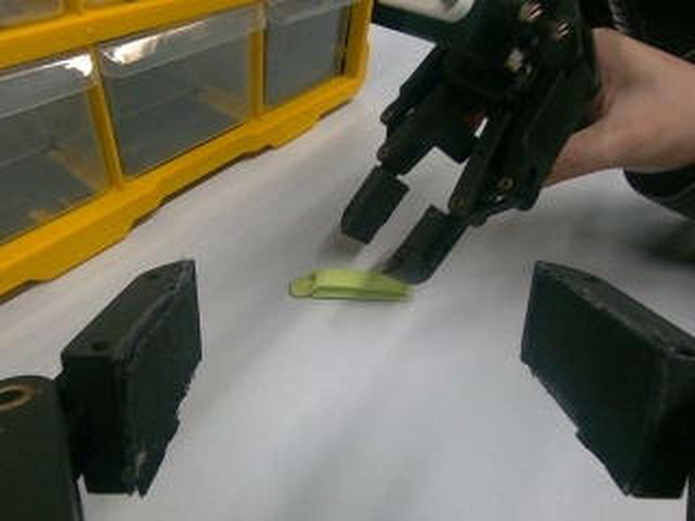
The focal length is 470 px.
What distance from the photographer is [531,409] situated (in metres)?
0.235

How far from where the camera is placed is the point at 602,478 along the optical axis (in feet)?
0.704

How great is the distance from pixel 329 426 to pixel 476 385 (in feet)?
0.260

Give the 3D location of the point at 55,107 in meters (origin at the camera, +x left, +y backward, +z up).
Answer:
(0.140, -0.218, 0.074)

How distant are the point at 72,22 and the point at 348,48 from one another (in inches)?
10.11

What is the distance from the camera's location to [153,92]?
26.3cm

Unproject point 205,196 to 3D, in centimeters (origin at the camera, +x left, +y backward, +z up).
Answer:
(9.7, -31.5, 4.3)

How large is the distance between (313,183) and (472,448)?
0.677 feet

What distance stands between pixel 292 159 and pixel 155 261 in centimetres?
14.0

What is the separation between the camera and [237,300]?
10.05 inches

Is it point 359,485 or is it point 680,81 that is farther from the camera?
point 680,81

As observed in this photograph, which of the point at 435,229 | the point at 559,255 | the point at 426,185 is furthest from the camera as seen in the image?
the point at 426,185

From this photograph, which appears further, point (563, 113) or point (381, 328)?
point (381, 328)

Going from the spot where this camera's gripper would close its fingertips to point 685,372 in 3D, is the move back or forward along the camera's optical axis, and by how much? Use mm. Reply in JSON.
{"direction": "back", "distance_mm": 44}

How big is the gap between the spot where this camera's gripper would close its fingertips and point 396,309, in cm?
15.7

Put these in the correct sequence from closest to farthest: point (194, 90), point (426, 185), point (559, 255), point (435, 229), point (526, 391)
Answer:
point (435, 229) → point (526, 391) → point (194, 90) → point (559, 255) → point (426, 185)

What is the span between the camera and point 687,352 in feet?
0.232

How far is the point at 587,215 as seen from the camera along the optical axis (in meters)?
0.362

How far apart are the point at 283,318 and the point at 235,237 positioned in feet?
0.226

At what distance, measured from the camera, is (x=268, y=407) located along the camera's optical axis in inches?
8.43

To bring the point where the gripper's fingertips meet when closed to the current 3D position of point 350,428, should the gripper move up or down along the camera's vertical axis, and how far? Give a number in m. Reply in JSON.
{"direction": "down", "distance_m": 0.069}

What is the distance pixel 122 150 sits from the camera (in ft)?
0.868

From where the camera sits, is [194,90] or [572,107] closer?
[572,107]

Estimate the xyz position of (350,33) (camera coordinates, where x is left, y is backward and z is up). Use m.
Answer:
(-0.002, -0.403, 0.194)

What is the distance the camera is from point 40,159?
22.5 cm

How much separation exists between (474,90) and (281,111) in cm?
18.2

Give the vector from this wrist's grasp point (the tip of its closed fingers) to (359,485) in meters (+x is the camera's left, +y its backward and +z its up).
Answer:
(-0.002, -0.082, -0.086)
